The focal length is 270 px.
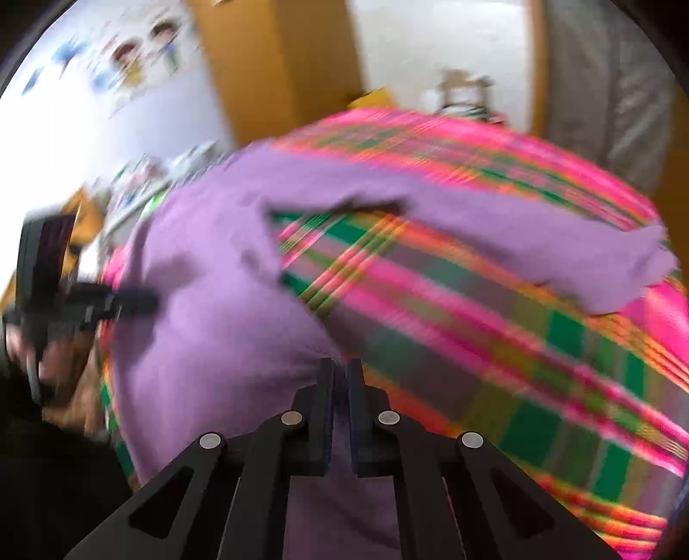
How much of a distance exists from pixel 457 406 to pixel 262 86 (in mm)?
1464

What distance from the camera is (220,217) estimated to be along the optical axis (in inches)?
11.19

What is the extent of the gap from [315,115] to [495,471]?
1.46m

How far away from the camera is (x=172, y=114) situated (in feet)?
3.77

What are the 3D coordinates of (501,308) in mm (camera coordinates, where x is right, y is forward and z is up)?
(109, 160, -9)

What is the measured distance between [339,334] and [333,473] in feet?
0.29

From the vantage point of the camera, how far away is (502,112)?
0.87m

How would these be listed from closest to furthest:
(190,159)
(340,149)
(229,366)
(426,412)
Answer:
(426,412), (229,366), (340,149), (190,159)

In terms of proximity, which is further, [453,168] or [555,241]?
[453,168]

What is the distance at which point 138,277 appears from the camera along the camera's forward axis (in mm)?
255

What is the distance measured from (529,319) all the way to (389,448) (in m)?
0.14

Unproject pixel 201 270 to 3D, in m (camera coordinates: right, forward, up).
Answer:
(-0.137, 0.230, 0.024)

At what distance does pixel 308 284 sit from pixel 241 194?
18.5cm

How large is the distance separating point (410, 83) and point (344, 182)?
4.577 feet

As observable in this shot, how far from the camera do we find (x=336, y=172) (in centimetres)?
25.2

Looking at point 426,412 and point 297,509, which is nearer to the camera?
point 297,509

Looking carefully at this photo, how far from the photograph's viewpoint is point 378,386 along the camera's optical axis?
0.14 meters

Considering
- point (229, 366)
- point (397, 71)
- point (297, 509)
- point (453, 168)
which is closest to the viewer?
point (297, 509)

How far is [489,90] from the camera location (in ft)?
2.73

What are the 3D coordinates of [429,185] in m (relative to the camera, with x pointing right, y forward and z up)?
(0.072, 0.200, 0.092)

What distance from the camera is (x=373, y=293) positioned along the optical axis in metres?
0.19

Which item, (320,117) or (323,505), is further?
(320,117)

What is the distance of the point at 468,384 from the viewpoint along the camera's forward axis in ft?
0.44
